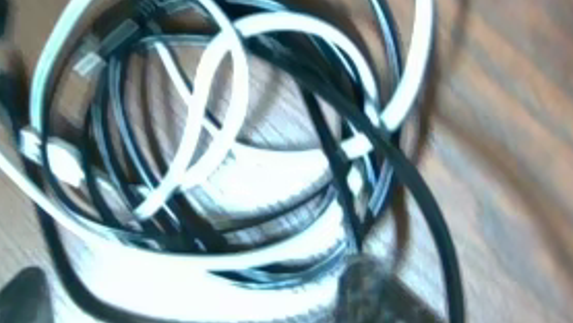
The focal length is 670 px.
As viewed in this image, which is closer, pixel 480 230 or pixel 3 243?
pixel 480 230

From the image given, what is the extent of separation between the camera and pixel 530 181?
0.20 metres

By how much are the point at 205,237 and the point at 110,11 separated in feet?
0.29

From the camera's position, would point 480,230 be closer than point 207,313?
Yes

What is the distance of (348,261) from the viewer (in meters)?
0.22

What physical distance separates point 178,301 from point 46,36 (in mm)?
114

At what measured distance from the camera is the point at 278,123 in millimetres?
226

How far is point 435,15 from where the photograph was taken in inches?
8.15

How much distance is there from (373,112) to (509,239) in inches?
2.05

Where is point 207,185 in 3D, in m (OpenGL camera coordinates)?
(-0.028, -0.008, -0.236)

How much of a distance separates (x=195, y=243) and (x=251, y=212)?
0.94 inches

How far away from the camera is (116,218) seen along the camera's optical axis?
0.810ft

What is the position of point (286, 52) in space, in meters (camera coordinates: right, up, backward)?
(-0.001, 0.035, -0.215)

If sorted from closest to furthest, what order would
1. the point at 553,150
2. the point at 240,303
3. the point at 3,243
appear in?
the point at 553,150 < the point at 240,303 < the point at 3,243

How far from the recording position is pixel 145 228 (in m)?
0.24

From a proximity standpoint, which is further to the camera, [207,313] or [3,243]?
[3,243]

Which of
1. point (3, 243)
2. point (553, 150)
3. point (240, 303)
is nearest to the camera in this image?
point (553, 150)

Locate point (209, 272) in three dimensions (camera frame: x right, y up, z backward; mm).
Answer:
(-27, -38, -236)

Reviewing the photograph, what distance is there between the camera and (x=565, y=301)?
204 mm

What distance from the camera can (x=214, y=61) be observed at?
224 millimetres

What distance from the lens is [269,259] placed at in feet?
0.75

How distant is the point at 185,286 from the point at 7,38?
0.12m

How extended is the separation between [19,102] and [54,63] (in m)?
0.02
